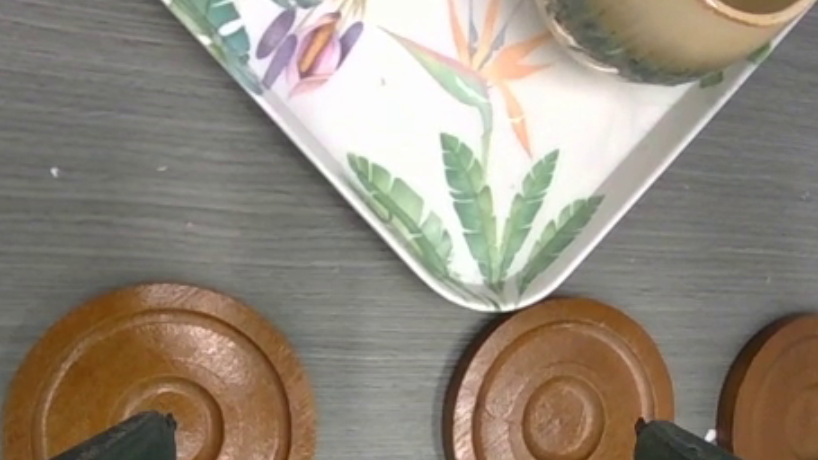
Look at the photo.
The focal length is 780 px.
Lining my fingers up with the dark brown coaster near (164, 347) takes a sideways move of 0.09 m to the left.
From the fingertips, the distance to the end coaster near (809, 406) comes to 0.31 m.
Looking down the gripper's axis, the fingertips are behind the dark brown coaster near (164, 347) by 0.09 m.
